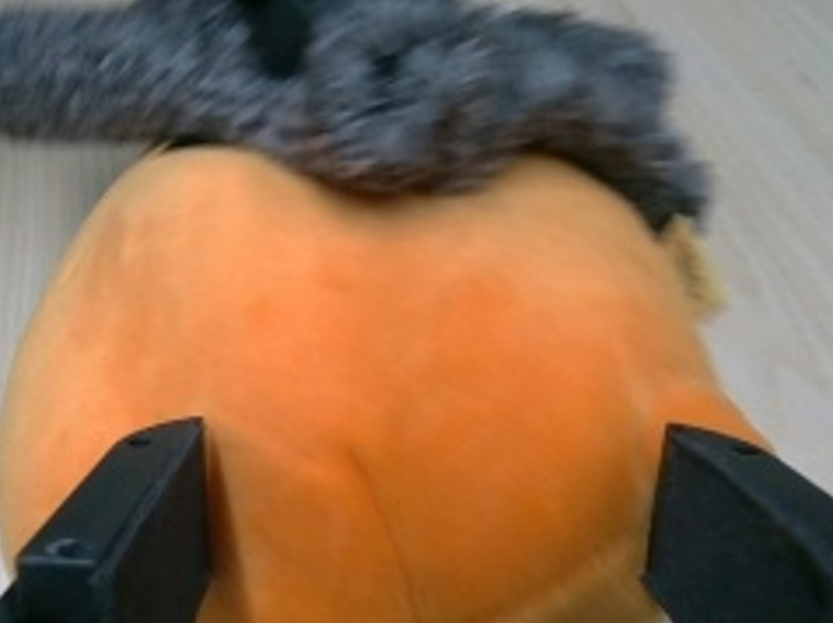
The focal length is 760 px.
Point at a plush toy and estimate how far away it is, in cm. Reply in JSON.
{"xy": [369, 281], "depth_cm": 9.9}
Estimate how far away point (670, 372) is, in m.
0.102
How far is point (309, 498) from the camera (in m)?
0.093
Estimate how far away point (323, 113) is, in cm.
10.5
